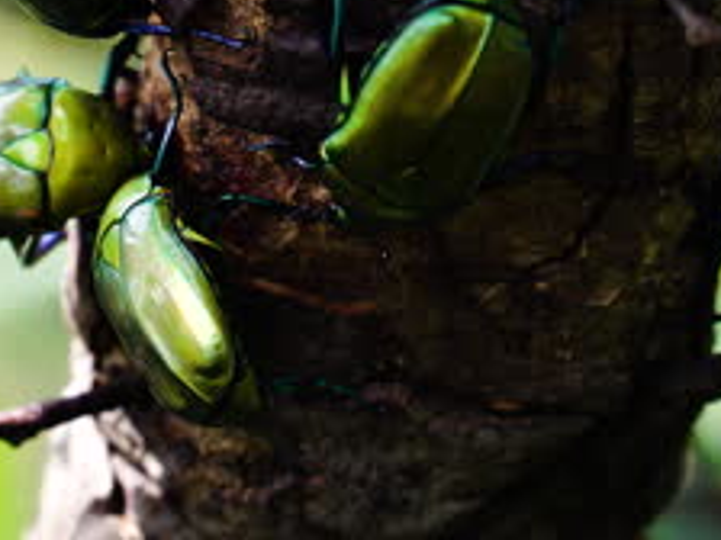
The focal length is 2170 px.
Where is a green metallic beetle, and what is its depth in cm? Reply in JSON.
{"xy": [168, 297], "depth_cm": 17.1}
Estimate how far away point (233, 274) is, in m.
0.17
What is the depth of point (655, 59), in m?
0.16
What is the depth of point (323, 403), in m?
0.17
